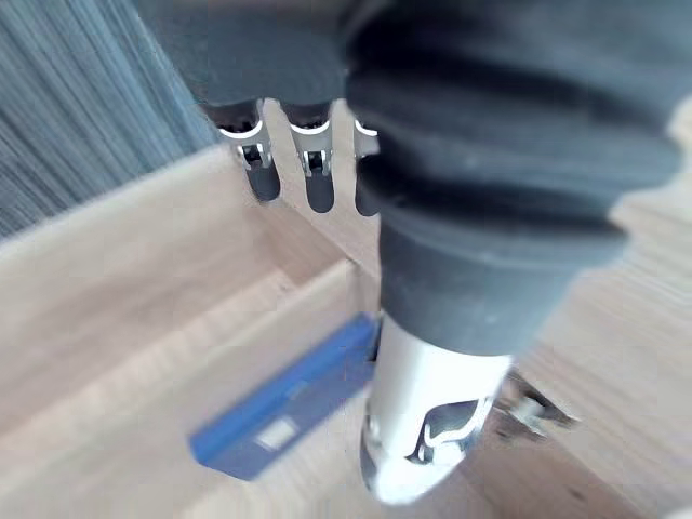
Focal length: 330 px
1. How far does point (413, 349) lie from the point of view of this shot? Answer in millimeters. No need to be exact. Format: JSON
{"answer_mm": 73}
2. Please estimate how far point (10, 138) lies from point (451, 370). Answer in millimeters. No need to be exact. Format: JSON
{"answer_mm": 721}
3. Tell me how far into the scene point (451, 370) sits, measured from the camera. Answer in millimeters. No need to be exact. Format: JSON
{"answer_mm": 73}
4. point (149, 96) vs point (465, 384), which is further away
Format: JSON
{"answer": "point (149, 96)"}
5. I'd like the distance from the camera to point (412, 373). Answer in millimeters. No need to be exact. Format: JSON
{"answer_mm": 76}
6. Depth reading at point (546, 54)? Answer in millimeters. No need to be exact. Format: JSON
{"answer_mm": 38}
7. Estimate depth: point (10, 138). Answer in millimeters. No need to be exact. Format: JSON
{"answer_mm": 491}
